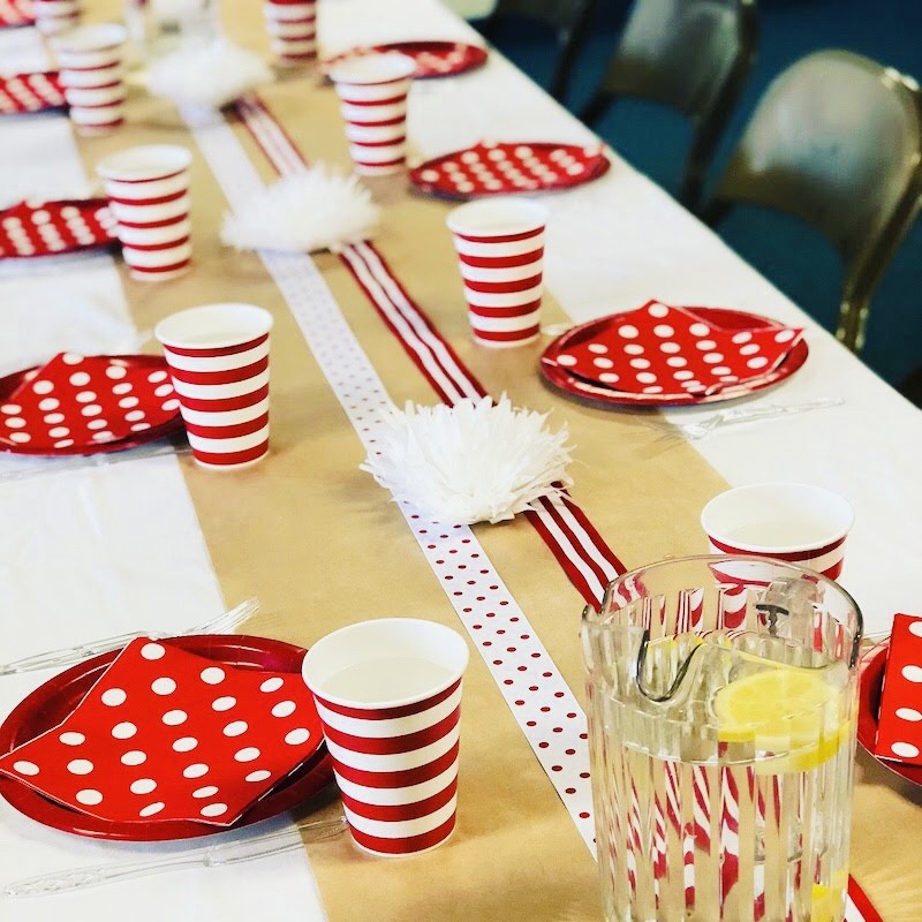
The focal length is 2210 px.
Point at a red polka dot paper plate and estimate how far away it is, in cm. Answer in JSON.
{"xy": [672, 356], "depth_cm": 156.9}
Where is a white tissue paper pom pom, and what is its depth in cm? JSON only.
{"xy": [469, 459], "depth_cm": 139.4}
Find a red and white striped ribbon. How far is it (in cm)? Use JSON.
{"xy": [445, 371], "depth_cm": 161.8}
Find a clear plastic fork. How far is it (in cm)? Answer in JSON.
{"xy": [735, 418], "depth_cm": 150.2}
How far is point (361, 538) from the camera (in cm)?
139.2
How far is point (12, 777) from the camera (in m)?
1.17
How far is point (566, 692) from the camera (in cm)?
123.2
